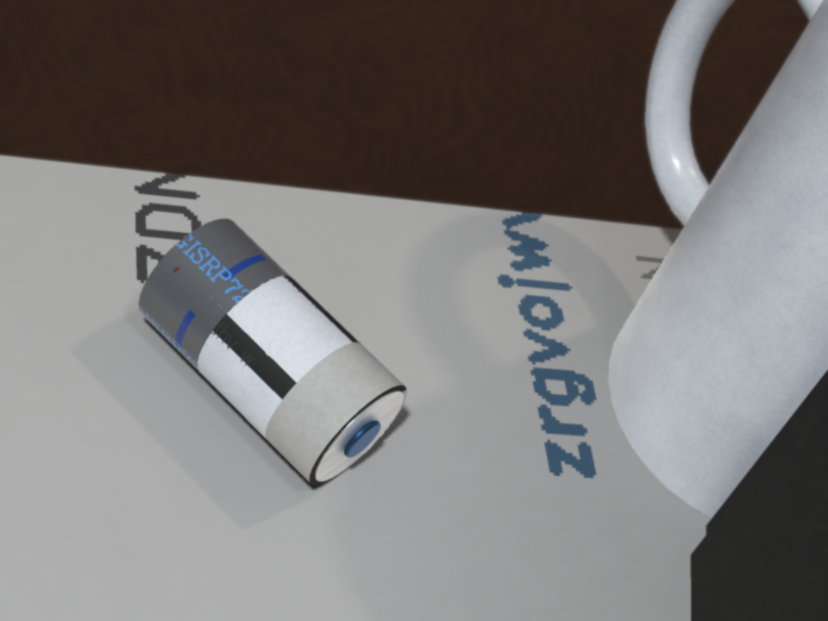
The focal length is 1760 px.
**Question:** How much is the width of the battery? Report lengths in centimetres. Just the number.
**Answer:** 2.5

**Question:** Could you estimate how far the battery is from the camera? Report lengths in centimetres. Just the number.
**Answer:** 33.1

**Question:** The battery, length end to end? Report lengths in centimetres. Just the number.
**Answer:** 5.4

